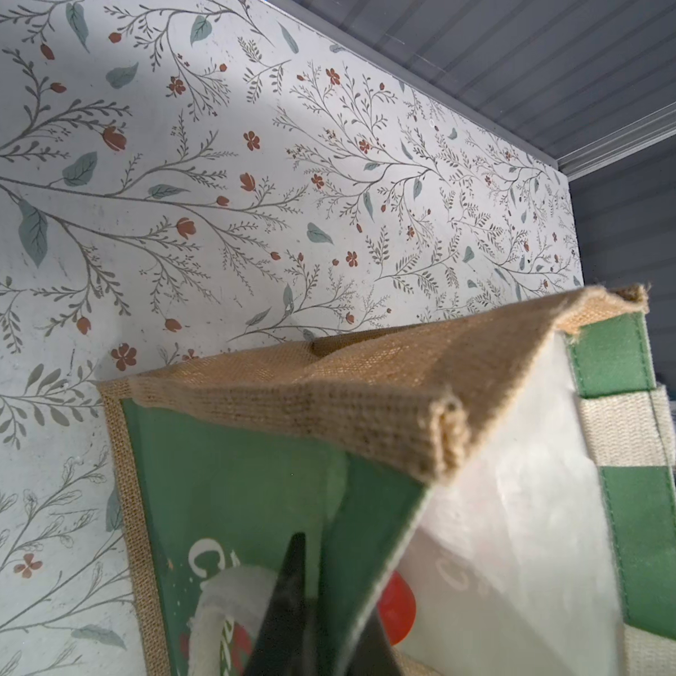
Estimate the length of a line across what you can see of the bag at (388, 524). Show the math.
Actual span ≈ 33.1 cm
Endpoints: (131, 567), (671, 477)
Apparent span = √((671 - 131)² + (567 - 477)²) = 547 px
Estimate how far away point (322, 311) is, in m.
0.374
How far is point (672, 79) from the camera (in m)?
0.580
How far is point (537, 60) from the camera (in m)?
0.528
